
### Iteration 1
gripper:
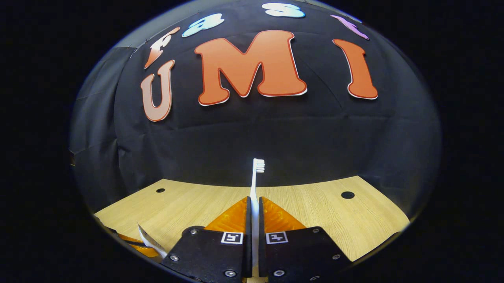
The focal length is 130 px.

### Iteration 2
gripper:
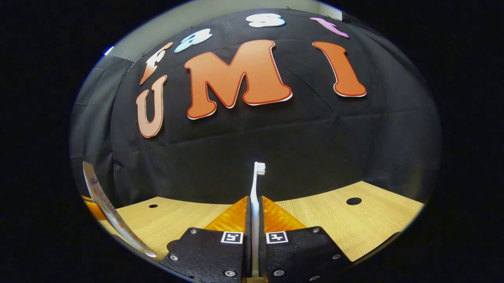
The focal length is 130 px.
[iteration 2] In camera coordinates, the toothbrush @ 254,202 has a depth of 13.1 cm.
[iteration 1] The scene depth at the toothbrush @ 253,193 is 14.9 cm.
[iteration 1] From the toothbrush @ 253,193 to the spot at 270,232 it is 8.3 cm.
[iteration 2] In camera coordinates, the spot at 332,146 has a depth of 35.2 cm.
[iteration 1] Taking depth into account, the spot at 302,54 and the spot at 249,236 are 49.1 cm apart.
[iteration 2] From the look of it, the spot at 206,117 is 39.6 cm from the camera.
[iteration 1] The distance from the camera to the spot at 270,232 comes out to 6.7 cm.
